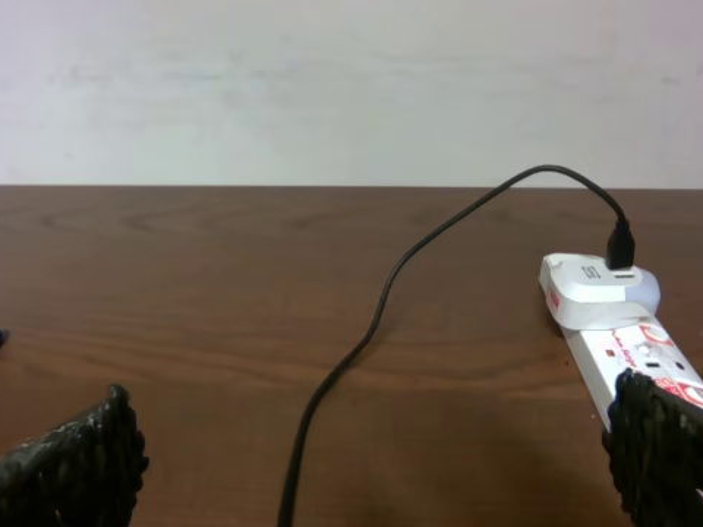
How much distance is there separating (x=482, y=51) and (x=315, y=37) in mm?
189

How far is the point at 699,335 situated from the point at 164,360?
1.319ft

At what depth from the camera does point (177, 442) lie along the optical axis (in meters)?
0.294

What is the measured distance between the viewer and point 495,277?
427 mm

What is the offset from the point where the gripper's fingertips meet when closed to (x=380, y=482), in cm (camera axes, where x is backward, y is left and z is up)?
(-16.9, -1.4, -8.8)

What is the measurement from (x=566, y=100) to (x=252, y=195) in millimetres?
396

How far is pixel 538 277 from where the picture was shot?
42.4 cm

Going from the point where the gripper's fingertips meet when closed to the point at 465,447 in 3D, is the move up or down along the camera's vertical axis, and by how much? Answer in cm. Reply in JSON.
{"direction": "down", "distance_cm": 7.4}

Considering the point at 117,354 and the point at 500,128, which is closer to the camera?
the point at 117,354

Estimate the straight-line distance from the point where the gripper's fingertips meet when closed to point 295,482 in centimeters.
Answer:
19.6

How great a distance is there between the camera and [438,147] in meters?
0.589

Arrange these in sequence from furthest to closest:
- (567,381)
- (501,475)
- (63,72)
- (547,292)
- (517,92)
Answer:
(63,72)
(517,92)
(547,292)
(567,381)
(501,475)

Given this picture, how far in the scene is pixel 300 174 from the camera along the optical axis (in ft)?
2.049

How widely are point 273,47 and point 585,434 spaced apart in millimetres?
498

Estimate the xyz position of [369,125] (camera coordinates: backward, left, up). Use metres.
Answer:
(-0.583, -0.023, 0.170)

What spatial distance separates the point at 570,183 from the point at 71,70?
635 mm

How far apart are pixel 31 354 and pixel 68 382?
5.3 cm

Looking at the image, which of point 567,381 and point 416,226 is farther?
point 416,226

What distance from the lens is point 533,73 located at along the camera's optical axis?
1.753 ft

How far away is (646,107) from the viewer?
0.541 meters

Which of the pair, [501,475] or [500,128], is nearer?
[501,475]

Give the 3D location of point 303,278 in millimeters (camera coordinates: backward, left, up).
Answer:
(-440, 43, -14)

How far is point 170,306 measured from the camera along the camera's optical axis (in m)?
0.413

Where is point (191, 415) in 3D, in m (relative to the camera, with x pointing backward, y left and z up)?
(-0.311, 0.104, -0.099)

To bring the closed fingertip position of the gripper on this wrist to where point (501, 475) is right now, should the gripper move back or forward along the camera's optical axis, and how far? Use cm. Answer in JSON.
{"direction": "forward", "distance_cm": 16.8}

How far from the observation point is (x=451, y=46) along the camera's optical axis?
0.528 m

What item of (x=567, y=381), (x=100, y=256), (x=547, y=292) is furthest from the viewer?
(x=100, y=256)
